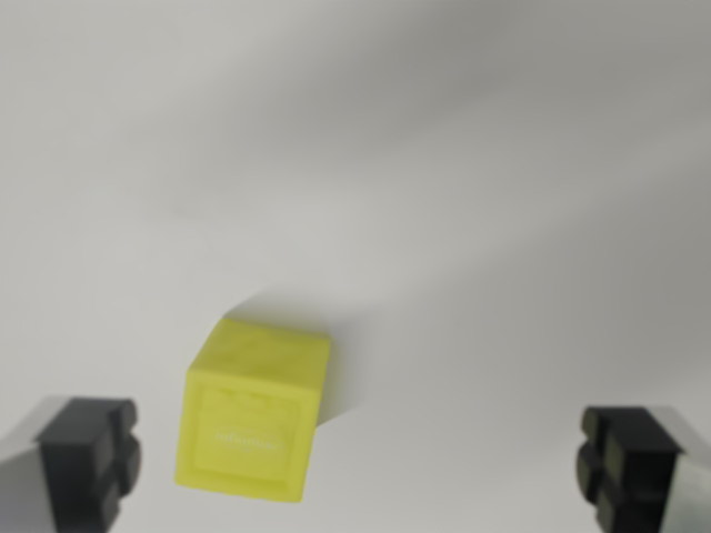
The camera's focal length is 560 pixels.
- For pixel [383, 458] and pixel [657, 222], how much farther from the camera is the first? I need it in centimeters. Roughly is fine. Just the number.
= 4
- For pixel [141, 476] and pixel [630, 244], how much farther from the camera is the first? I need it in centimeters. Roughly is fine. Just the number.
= 4
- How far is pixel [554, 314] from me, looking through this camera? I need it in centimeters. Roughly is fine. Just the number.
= 27
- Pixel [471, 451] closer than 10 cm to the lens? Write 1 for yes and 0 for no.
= 0
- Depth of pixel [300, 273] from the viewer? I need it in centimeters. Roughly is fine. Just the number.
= 27
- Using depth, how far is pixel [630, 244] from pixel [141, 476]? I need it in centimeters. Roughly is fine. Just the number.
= 27
